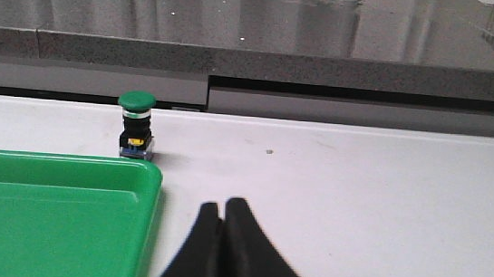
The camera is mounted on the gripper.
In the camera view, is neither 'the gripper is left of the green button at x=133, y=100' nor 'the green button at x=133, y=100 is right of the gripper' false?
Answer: No
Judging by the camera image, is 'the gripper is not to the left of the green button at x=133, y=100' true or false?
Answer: True
